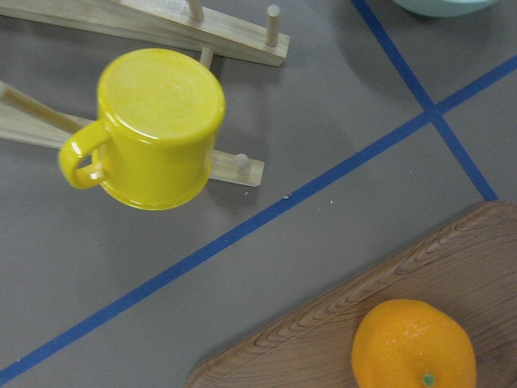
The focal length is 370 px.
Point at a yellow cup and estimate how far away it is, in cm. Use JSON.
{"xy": [154, 128], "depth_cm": 18.7}
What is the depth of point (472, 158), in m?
0.299
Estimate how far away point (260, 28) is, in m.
0.285
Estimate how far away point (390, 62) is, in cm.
30.7
